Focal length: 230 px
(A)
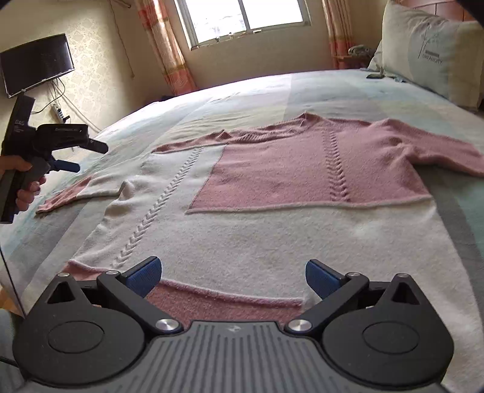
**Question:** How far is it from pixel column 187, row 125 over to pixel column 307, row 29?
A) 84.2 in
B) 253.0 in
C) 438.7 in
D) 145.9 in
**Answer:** A

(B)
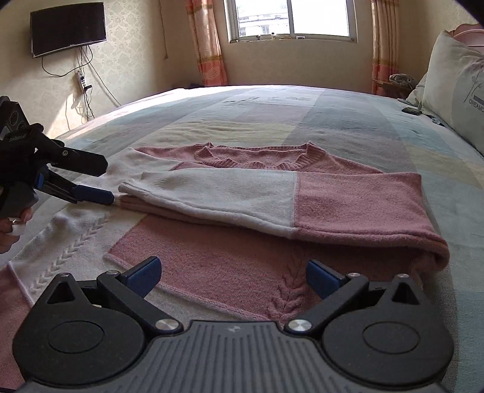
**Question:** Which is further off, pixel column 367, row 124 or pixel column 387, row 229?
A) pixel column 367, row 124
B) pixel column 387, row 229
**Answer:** A

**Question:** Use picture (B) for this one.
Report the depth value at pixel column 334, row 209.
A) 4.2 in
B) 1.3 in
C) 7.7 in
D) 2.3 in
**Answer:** C

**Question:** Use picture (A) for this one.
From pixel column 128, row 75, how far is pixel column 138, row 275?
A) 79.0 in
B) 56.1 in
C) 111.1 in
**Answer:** C

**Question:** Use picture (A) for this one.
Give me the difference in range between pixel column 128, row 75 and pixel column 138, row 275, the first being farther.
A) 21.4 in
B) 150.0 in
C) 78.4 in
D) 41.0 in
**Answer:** C

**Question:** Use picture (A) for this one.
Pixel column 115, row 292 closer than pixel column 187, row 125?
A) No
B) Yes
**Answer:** B

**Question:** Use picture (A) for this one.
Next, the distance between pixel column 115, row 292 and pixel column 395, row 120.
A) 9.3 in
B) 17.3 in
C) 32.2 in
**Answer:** B

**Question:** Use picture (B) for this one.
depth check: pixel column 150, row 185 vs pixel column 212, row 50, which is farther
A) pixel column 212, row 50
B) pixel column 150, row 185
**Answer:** A

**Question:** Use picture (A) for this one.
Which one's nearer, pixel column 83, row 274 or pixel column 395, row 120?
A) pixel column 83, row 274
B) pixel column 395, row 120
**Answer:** A

